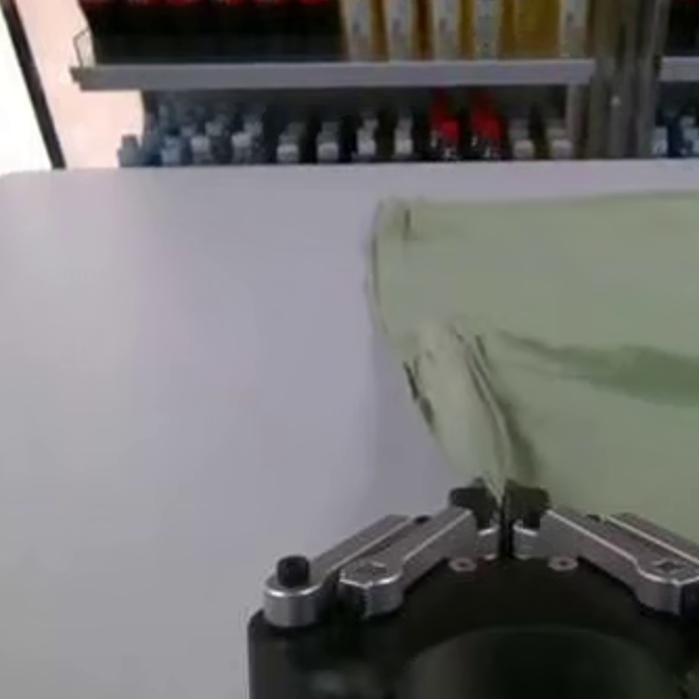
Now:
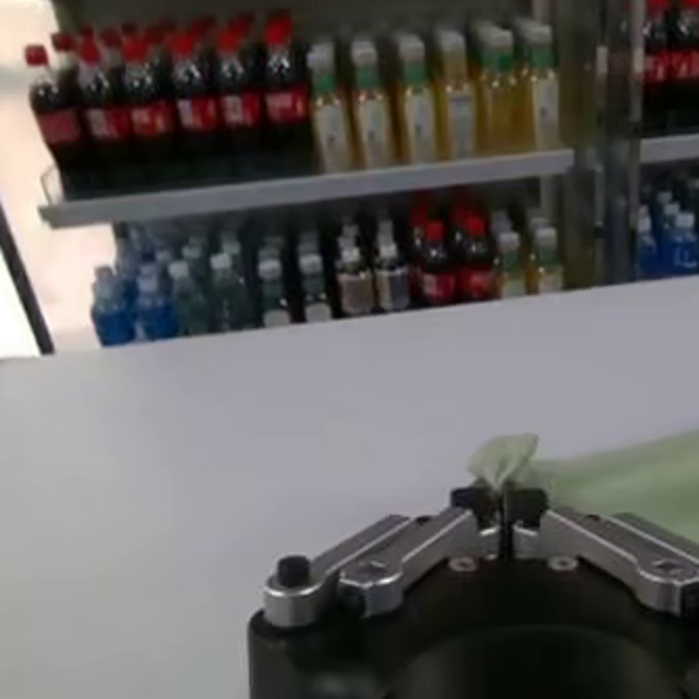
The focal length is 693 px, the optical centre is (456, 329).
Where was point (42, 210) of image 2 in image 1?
[73, 70]
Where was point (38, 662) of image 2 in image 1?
[11, 373]
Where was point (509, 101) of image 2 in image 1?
[536, 3]
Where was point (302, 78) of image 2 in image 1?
out of view
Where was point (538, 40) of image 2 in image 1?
out of view
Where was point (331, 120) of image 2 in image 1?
[358, 6]
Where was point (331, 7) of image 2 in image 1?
out of view
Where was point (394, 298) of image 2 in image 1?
hidden
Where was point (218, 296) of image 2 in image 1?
hidden
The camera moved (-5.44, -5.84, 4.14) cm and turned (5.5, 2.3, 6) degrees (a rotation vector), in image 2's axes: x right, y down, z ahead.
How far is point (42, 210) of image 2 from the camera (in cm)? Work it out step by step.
Match in image 1: (73, 70)
Lens distortion: small
Corrected for the turn = (73, 70) rotated by (-5.5, -2.3, -6) degrees = (26, 180)
Disparity in y = 180 - 210 = -30 px
Pixels from centre = 180 - 329 = -149 px
Depth = (focal length * move down - pixels from centre * move ahead) / disparity = (693 * (-5.84) - (-149) * 4.14) / (-30) = (-4047.12 - (-616.86)) / (-30) = -3430.26 / (-30) = 114.3 cm
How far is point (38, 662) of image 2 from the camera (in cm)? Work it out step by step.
Match in image 1: (11, 373)
Lens distortion: small
Corrected for the turn = (11, 373) rotated by (-5.5, -2.3, -6) degrees = (-25, 492)
Disparity in y = 492 - 662 = -170 px
Pixels from centre = 492 - 329 = 163 px
Depth = (focal length * move down - pixels from centre * move ahead) / disparity = (693 * (-5.84) - 163 * 4.14) / (-170) = (-4047.12 - 674.82) / (-170) = -4721.94 / (-170) = 27.8 cm
